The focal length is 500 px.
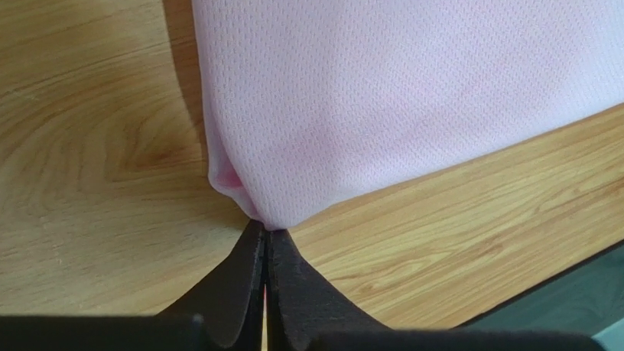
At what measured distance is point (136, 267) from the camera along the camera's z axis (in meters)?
0.138

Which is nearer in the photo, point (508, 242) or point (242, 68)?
point (242, 68)

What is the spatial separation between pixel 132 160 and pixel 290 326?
6.5cm

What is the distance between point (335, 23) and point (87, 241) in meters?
0.083

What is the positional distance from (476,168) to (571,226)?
11.0 cm

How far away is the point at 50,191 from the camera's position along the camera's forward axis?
11.0 cm

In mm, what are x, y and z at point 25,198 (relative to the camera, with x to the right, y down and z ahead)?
(-66, 5, 108)

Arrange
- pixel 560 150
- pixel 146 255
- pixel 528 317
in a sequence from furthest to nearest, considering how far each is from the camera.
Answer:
pixel 528 317, pixel 560 150, pixel 146 255

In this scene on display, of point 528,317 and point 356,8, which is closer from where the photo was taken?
point 356,8

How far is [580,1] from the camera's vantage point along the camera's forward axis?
15.4 centimetres

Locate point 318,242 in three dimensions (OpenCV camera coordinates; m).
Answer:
(0.002, 0.023, 0.172)

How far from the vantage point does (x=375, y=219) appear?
0.591 ft

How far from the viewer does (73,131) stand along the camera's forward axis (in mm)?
105

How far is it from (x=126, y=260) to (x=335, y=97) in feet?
0.237

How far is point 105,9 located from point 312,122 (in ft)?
0.187

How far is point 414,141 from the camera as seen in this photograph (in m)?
0.150

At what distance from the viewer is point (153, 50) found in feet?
0.337

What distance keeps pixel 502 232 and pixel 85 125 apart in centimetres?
19.2

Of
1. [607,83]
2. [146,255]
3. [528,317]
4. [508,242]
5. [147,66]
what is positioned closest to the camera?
[147,66]

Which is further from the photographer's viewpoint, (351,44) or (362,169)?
(362,169)

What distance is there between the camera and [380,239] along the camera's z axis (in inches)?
7.46

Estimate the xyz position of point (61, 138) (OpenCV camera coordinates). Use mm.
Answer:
(-55, -8, 104)

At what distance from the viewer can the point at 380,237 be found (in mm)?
189
